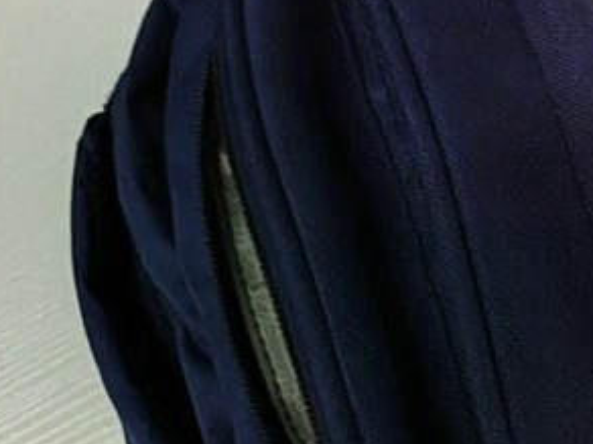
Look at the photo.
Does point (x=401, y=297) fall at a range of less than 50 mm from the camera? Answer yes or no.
no
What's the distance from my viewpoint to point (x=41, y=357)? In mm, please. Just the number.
266
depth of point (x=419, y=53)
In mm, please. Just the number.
132
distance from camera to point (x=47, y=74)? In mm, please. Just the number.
308
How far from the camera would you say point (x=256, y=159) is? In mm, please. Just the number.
140
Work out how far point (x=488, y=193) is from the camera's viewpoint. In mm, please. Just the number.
123
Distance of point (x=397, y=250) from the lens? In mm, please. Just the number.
131
